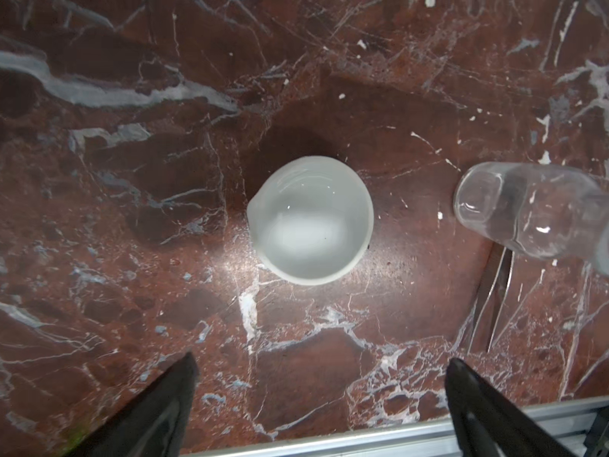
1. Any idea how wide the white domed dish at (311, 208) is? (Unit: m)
That'd be about 0.065 metres.
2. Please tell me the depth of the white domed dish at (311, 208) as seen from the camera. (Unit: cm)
14.1 centimetres.
